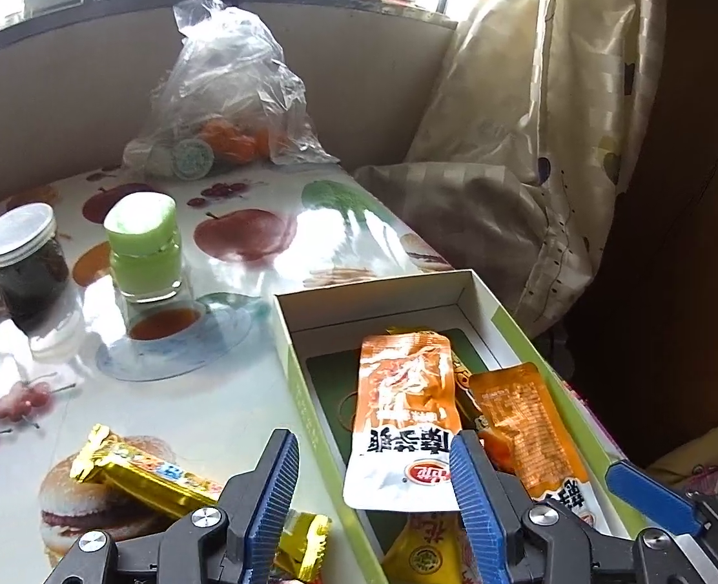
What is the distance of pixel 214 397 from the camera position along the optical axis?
21.5 centimetres

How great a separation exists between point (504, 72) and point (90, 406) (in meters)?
0.718

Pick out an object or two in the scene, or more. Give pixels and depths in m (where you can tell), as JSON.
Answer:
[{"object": "gold bar", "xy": [141, 478], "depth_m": 0.149}, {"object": "dark jar", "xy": [25, 267]}, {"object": "green-lidded jar", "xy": [144, 258], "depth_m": 0.237}, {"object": "clear plastic bag", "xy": [225, 99]}, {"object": "fruit-print table", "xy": [51, 358], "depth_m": 0.207}]

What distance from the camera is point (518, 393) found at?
21.2 cm

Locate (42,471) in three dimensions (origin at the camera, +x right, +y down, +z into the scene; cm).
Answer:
(-17.9, 9.2, 15.2)

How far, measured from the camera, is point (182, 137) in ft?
1.250

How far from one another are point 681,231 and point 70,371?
97.5cm

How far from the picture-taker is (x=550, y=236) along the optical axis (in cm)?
57.9

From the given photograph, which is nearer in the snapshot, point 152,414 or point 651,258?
point 152,414

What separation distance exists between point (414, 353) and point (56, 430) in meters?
0.222

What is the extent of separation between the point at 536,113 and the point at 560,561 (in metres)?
0.585

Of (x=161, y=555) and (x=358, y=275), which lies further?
(x=358, y=275)

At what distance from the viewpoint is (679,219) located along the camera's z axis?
627mm

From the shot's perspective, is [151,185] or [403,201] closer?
[151,185]

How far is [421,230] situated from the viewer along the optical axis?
23.74 inches

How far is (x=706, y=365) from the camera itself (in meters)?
0.590

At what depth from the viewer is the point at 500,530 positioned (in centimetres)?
6.7

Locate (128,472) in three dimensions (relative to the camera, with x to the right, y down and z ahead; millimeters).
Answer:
(-110, 81, 150)
